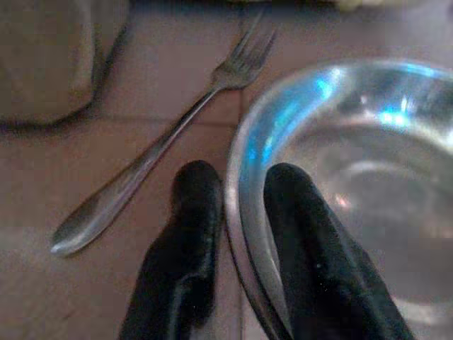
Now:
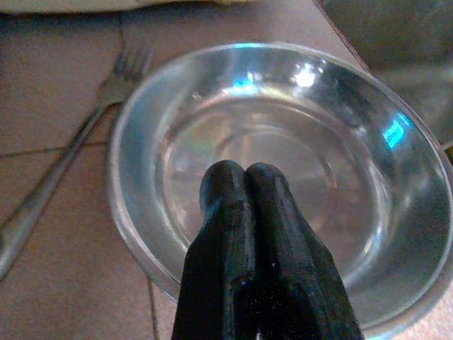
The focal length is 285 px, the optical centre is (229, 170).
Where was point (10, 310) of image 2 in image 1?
[105, 267]
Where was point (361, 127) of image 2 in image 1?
out of view
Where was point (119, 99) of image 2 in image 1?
[233, 83]
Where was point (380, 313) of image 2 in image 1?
out of view
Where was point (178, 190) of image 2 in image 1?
hidden
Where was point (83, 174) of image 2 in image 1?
[189, 149]
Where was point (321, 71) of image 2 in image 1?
out of view
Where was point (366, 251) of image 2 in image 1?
out of view
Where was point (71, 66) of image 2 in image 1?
[191, 47]
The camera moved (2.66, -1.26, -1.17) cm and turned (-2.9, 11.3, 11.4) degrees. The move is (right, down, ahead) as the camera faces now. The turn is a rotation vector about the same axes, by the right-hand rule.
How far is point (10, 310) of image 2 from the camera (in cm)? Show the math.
In image 1: (105, 267)
Lens distortion: small
Corrected for the turn = (105, 267) rotated by (2.9, -11.3, -11.4) degrees = (58, 291)
Shift in x = 58 - 10 = 48 px
Pixels from centre = 58 - 229 = -171 px
Depth = (focal length * move right - pixels from centre * move ahead) / shift = (285 * 2.66 - (-171) * (-1.17)) / 48 = (758.1 - 200.07) / 48 = 558.03 / 48 = 11.6 cm
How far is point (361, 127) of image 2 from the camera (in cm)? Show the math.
In image 1: out of view, so can't triangulate
Estimated depth ~ 18.6 cm
